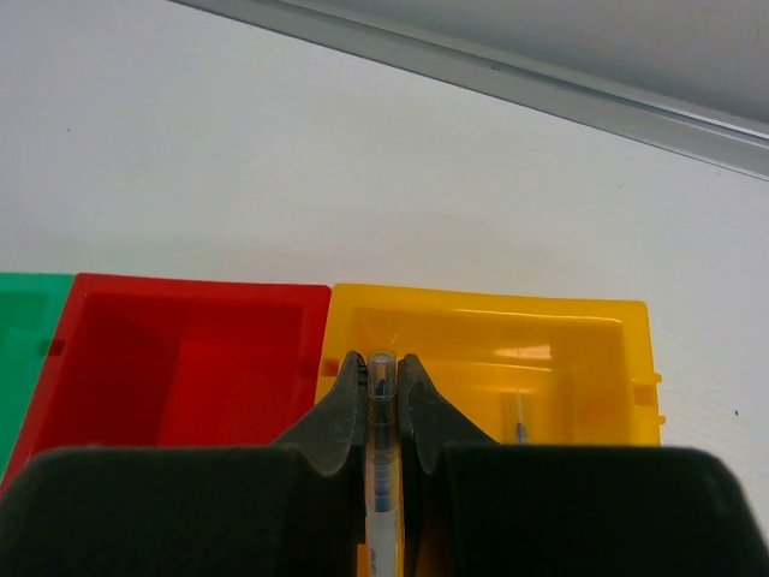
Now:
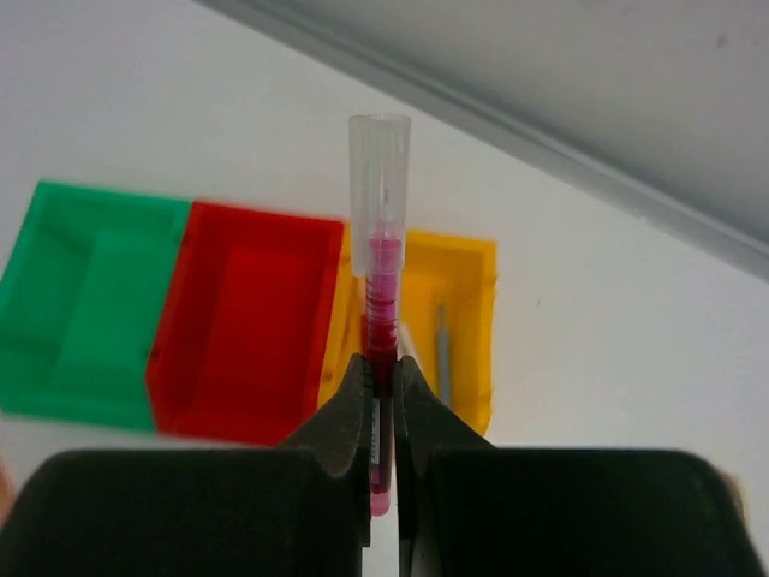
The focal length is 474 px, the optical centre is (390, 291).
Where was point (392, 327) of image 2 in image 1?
moved
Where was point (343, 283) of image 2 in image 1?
hidden
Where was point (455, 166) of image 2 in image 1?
[547, 175]
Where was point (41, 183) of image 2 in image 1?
out of view
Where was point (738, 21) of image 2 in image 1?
out of view
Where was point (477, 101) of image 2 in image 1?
[573, 74]
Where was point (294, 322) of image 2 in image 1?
hidden
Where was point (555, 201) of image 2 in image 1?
[739, 216]
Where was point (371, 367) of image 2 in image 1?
on the gripper
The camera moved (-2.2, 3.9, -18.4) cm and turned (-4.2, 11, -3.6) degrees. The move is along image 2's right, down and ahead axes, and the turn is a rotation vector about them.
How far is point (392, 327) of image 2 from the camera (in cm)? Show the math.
Same point in image 1: it moved, so can't triangulate
Depth by eye ≈ 12.6 cm
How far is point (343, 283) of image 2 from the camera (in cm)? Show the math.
Same point in image 1: hidden, so can't triangulate
Depth by eye ≈ 35.1 cm
